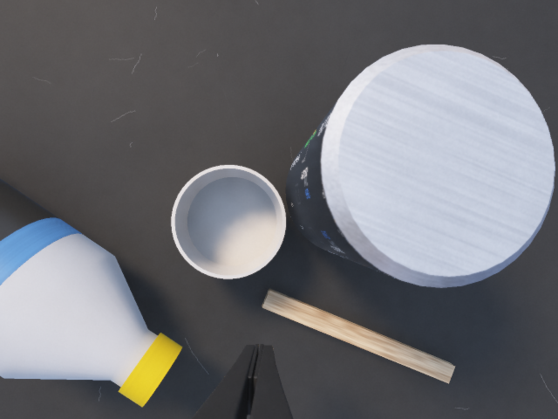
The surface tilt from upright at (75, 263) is 33°.
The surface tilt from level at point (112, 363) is 29°.
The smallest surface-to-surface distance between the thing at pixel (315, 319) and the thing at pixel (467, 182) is 3.3cm.
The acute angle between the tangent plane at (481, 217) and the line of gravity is 90°.
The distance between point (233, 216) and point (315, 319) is 7.6cm.
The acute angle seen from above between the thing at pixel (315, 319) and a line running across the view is 23°.
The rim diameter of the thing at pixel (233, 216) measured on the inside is 5.2cm.
